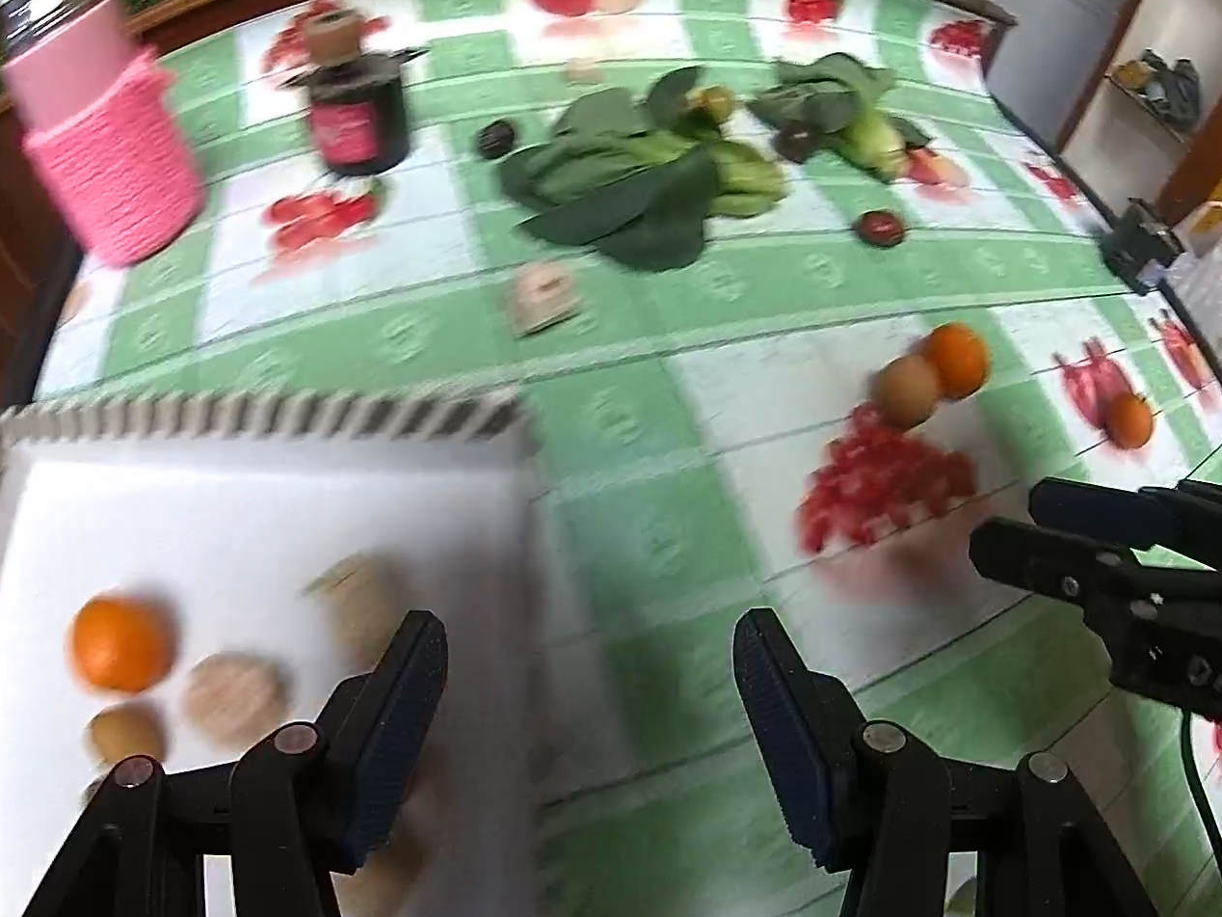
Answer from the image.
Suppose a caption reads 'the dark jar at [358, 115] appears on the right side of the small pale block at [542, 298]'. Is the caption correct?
no
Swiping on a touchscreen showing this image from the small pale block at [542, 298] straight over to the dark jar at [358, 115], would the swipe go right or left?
left
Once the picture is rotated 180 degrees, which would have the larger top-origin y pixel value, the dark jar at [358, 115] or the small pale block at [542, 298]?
the dark jar
